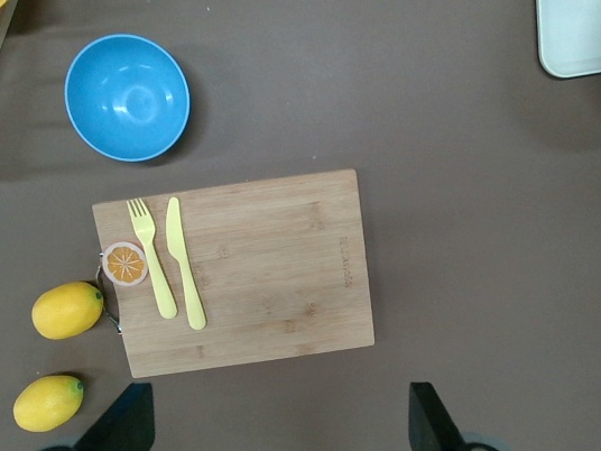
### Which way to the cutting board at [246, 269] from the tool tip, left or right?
Left

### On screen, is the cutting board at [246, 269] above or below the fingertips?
Above

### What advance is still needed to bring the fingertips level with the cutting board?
15.4 inches

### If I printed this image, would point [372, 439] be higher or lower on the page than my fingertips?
Lower

